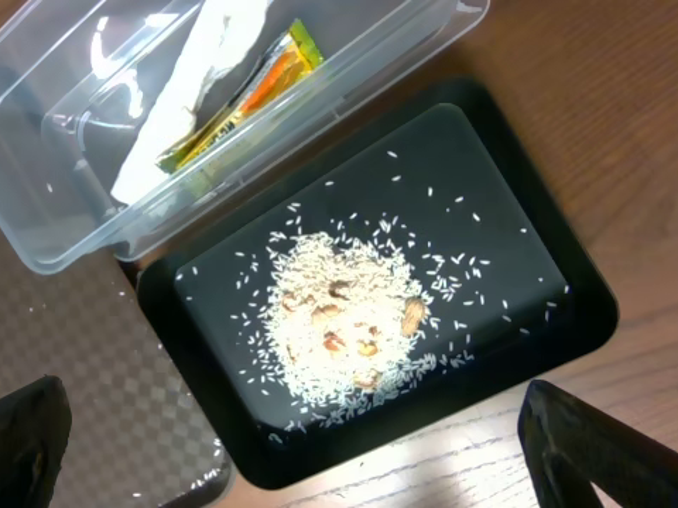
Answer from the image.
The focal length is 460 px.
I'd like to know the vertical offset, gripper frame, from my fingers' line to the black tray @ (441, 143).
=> up 1.0 cm
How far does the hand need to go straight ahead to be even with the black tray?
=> 23.8 cm
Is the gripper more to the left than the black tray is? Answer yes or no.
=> yes
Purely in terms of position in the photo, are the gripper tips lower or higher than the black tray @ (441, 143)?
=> lower
